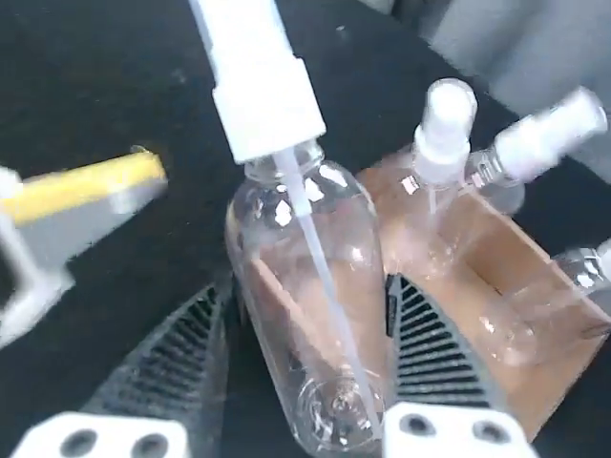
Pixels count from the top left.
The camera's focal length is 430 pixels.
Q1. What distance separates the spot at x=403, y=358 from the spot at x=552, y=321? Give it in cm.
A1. 24.0 centimetres

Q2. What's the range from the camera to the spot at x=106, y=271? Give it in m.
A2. 0.271 metres

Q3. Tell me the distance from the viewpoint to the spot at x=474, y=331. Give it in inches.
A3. 11.0 inches

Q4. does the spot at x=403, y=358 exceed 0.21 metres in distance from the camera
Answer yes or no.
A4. No

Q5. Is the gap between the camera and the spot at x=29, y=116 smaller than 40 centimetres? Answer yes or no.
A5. Yes

